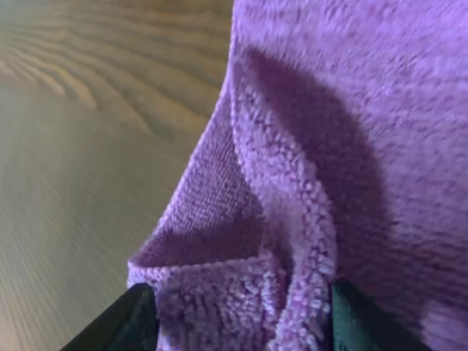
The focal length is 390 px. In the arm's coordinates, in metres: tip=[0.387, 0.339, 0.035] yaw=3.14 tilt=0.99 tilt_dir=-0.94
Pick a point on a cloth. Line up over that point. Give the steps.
Cloth: pixel (402, 167)
Where the gripper would land: (244, 309)
Offset right in the image ≈ 0.035 m
Offset up in the image ≈ 0.036 m
Image right, in the arm's axes = (cos(yaw), sin(yaw)) = (cos(3.14), sin(3.14)) = (-1.000, 0.002)
Image up, in the arm's axes = (-sin(yaw), cos(yaw)) = (-0.002, -1.000)
Move = offset right · image right + offset up · image up = 0.035 · (-1.000, 0.002) + 0.036 · (-0.002, -1.000) = (-0.035, -0.036) m
Goal = tip + move = (0.387, 0.339) + (-0.035, -0.036) = (0.352, 0.303) m
Length of the move = √((-0.035)² + (-0.036)²) = 0.050 m
Lined up before the move (within 0.02 m)? 0.050 ≥ 0.02, so no
